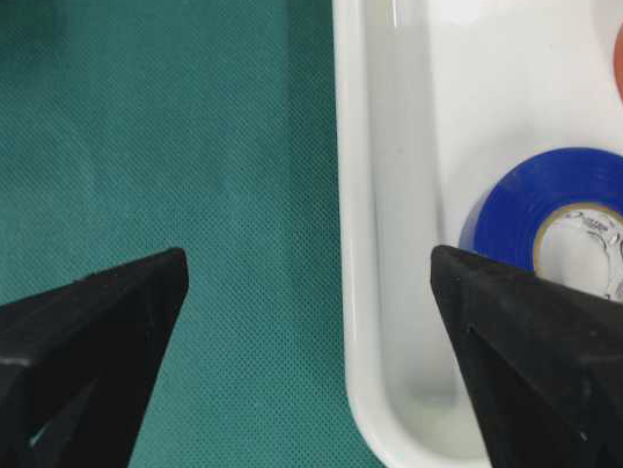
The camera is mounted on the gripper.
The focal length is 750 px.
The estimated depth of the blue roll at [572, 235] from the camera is 25.3 cm.
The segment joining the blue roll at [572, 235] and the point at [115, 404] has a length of 17.8 cm.
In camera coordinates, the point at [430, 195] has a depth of 25.4 cm.
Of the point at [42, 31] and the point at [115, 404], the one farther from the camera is the point at [42, 31].
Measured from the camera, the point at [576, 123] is 26.6 cm away.
